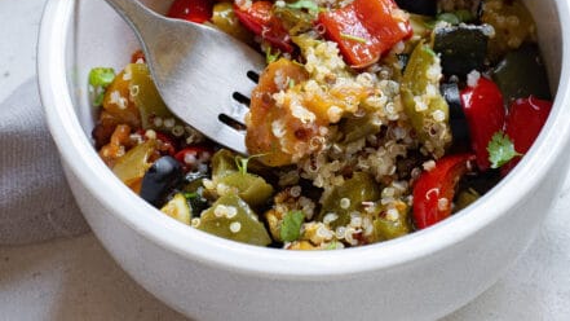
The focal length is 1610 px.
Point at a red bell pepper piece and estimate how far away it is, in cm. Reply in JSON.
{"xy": [367, 26], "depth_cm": 42.5}
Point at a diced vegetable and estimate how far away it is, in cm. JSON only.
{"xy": [425, 99], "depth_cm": 41.2}
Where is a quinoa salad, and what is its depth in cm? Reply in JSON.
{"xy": [341, 91], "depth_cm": 41.0}
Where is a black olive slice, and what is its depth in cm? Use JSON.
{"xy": [455, 113], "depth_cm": 41.3}
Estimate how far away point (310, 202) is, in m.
0.412
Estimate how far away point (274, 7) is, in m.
0.435
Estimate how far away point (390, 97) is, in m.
0.419
